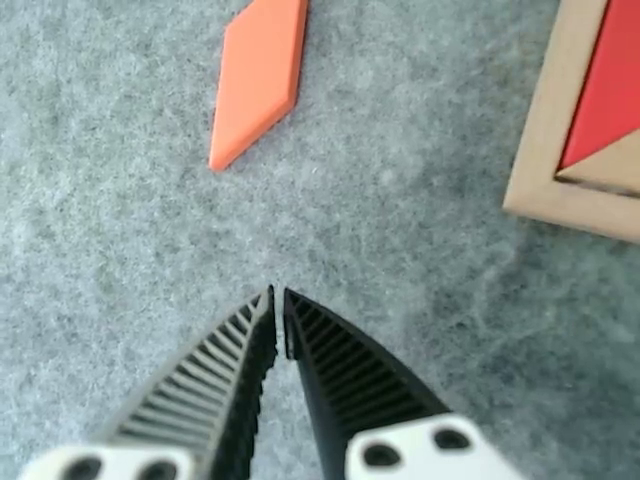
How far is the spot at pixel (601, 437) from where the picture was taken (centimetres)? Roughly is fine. 13 cm.
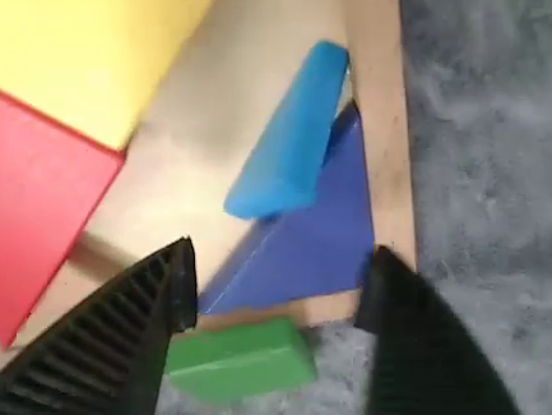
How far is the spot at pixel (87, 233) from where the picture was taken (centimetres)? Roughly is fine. 16 cm.
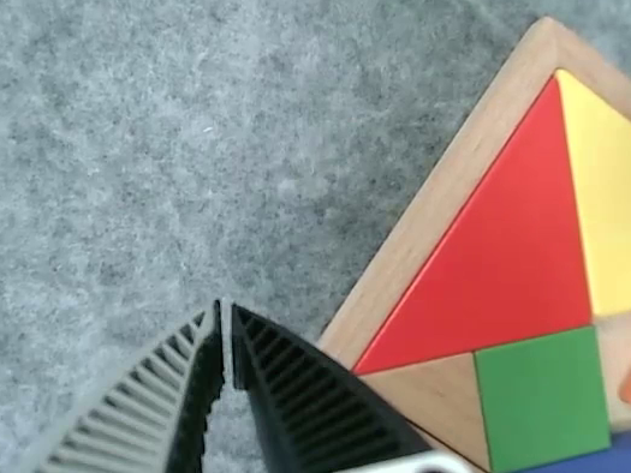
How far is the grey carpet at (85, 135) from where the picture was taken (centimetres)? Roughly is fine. 14 cm.
